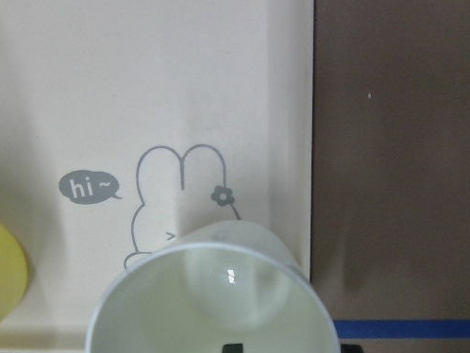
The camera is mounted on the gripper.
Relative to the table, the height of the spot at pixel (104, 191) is 0.0 cm.
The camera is 20.4 cm above the table.
